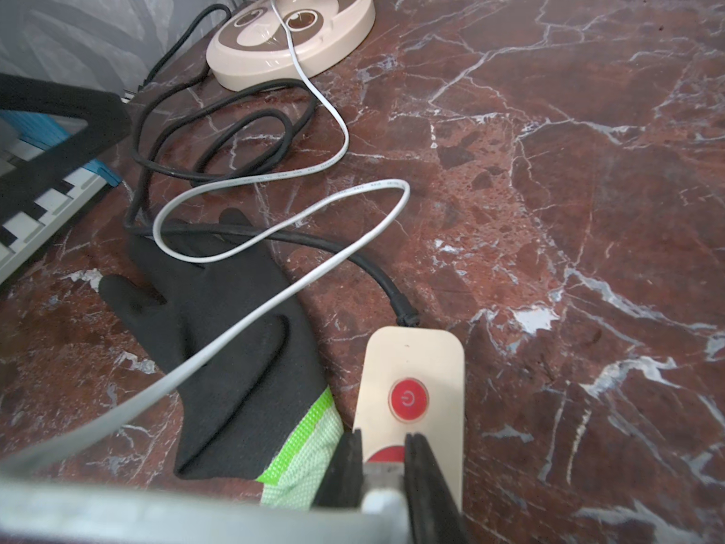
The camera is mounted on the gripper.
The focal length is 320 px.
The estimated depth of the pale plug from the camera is 7.9 centimeters.
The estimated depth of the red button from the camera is 13.5 centimeters.
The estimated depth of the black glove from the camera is 16.9 centimeters.
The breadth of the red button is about 1.7 centimeters.
